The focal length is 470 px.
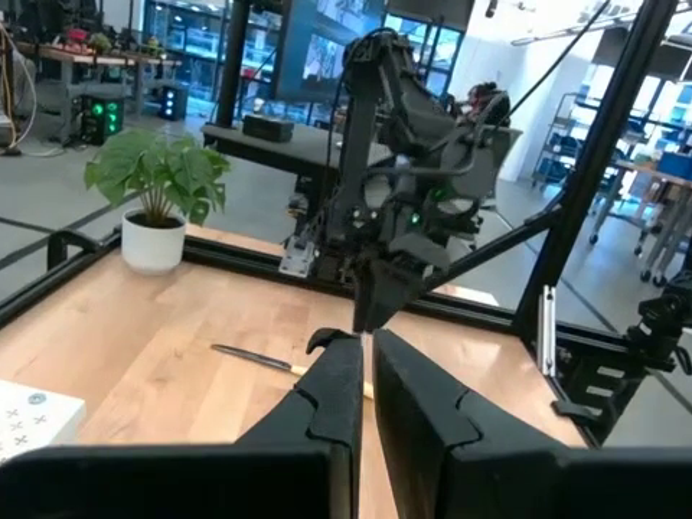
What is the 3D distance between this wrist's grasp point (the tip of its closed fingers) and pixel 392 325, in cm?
66.3

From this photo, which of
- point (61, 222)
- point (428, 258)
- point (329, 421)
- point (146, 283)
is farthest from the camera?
point (61, 222)

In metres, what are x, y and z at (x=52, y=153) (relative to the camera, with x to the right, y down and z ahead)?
(-2.593, -0.937, 3.968)

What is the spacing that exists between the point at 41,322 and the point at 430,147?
503 mm

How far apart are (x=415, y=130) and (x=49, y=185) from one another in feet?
11.77

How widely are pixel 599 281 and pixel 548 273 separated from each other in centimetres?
362.4

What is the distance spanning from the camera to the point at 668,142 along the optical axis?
488.7cm

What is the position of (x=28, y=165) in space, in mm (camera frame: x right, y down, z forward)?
(-2535, -754, 3565)

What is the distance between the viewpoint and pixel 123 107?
15.175 ft

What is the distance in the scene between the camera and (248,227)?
3.16 metres

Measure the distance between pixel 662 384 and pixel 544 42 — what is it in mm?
3683

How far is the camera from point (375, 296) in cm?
49.6

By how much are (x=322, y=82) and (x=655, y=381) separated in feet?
8.53

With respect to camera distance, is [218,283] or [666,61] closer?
[218,283]

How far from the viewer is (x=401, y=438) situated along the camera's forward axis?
8.0cm

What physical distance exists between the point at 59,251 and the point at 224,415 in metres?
0.43

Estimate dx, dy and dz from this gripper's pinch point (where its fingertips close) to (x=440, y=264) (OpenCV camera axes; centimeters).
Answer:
(9.0, -1.5, 36.4)

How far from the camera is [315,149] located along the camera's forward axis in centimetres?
130.3

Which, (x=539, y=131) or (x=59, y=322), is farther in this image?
(x=539, y=131)

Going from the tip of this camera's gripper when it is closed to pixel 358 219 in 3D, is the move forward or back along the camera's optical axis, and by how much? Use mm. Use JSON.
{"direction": "forward", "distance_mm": 413}

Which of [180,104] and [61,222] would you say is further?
[180,104]

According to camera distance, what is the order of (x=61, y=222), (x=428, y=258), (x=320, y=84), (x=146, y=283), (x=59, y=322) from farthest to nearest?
(x=61, y=222)
(x=320, y=84)
(x=146, y=283)
(x=59, y=322)
(x=428, y=258)

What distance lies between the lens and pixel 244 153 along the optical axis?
1.24 metres

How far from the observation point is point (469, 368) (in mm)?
698

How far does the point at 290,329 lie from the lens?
26.57 inches

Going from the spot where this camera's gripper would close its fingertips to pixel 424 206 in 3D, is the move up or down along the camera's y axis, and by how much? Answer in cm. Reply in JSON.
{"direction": "up", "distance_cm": 7.4}

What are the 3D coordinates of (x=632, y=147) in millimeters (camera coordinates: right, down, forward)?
(2930, -1146, 4928)
